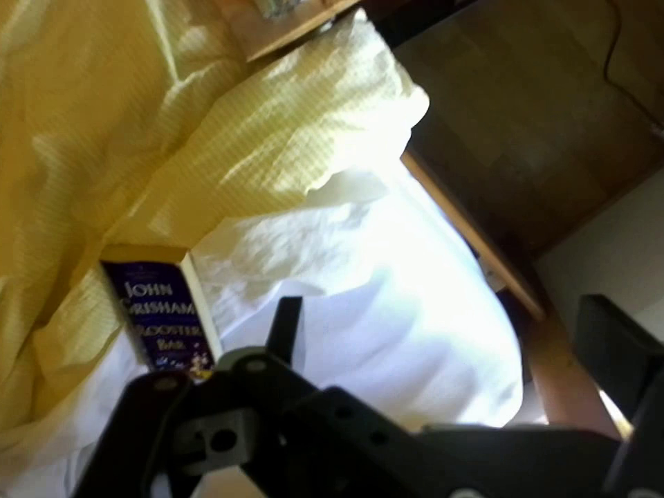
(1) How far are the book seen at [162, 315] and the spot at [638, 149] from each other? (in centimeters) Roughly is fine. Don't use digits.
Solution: one hundred sixteen centimetres
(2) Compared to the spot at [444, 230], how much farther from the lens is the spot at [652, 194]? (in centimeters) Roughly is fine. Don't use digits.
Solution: thirty-eight centimetres
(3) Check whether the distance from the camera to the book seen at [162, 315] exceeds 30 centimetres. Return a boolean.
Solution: true
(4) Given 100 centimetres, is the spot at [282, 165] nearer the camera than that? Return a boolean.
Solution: true
